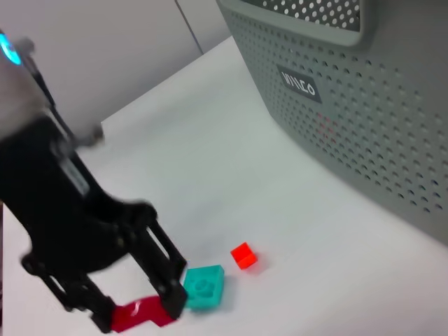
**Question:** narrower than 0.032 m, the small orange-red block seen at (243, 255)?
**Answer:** Yes.

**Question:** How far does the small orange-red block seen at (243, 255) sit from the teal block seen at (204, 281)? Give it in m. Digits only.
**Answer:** 0.037

